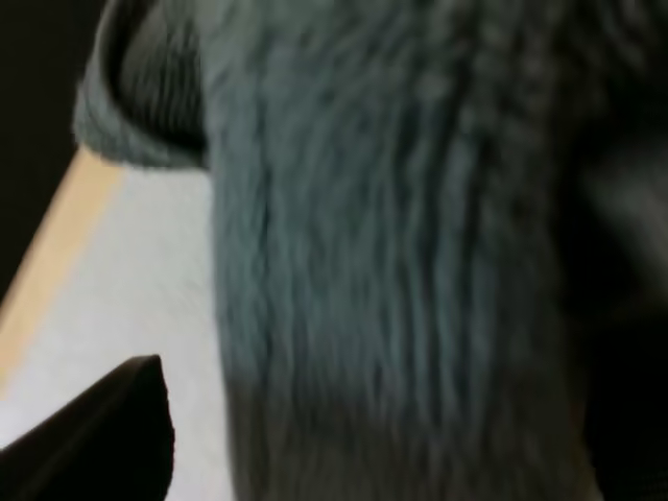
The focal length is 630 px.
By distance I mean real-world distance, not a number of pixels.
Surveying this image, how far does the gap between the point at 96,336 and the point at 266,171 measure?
21.3 cm

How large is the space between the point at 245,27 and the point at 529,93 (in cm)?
5.7

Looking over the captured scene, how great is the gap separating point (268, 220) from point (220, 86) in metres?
0.03

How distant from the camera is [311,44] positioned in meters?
0.12

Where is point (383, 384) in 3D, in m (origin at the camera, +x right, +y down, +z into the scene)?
(0.008, 0.023, 0.120)

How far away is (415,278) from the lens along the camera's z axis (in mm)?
112

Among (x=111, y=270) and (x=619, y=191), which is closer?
(x=619, y=191)

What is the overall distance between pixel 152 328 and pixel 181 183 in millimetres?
62

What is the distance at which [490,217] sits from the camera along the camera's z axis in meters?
0.11

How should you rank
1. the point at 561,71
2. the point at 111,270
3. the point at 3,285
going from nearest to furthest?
the point at 561,71, the point at 111,270, the point at 3,285

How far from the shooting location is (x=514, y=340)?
0.363 feet

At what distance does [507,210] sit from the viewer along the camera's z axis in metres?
0.11

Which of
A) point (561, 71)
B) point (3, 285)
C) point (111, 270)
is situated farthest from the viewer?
point (3, 285)

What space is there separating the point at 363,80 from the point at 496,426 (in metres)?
0.07

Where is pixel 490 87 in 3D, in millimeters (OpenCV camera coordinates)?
(25, -29, 107)

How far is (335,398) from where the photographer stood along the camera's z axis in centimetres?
12.8

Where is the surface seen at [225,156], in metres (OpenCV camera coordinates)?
(-0.024, -0.022, 0.135)

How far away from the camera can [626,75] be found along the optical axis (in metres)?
0.11

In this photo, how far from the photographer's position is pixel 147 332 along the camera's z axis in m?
0.27

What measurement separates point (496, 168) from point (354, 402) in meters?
0.05

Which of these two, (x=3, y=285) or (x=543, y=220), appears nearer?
(x=543, y=220)

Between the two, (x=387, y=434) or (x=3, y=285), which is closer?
(x=387, y=434)

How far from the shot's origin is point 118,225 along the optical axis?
28.2cm
